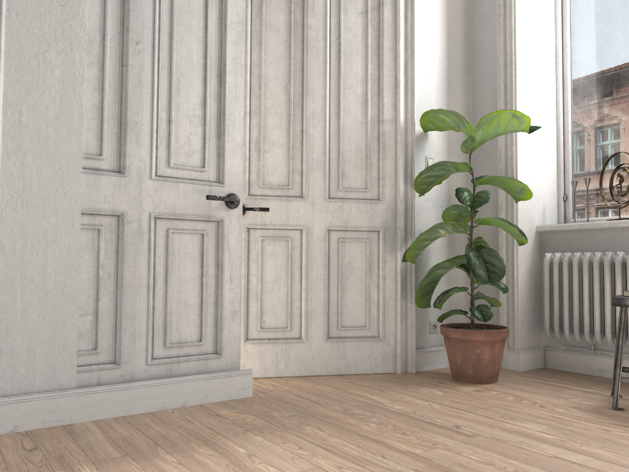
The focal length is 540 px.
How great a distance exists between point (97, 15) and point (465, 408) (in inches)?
96.8

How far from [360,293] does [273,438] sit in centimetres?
143

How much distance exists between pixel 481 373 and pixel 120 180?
2.17 metres

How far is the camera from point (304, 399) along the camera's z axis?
2690 mm

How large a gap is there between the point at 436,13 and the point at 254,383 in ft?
8.79

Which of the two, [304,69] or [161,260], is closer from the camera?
[161,260]

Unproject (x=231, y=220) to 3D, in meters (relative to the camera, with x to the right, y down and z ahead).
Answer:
(-0.42, -0.10, 2.77)

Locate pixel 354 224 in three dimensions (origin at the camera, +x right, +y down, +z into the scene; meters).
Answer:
(0.24, -0.10, 3.36)

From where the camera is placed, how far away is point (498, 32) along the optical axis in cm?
365

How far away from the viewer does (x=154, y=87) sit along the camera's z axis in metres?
2.55

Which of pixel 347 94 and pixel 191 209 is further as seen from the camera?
pixel 347 94

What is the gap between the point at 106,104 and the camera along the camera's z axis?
2.44 metres

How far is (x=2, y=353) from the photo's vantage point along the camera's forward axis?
2.15 m

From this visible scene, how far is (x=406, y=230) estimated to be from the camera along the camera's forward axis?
343cm

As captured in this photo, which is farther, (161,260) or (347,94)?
(347,94)

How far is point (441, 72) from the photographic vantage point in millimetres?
3696

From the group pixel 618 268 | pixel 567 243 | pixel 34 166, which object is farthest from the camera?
pixel 567 243

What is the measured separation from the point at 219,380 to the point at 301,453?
84cm

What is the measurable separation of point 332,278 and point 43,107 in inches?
71.5

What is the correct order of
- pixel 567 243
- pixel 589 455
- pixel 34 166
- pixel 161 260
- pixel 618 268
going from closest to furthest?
pixel 589 455 < pixel 34 166 < pixel 161 260 < pixel 618 268 < pixel 567 243

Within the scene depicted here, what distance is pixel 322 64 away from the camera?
3.36 m

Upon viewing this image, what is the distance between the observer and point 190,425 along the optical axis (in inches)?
88.4

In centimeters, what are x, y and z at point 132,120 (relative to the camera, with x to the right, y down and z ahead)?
(-83, -55, 249)
